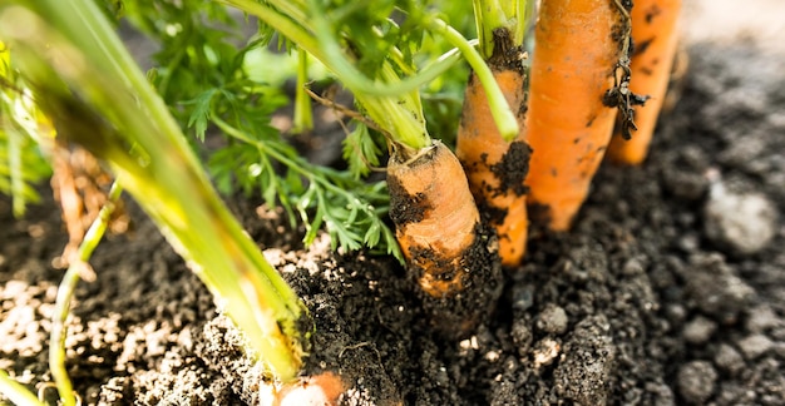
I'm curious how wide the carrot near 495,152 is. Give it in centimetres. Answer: ~2.8 cm.
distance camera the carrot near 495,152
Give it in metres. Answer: ~0.329 m.
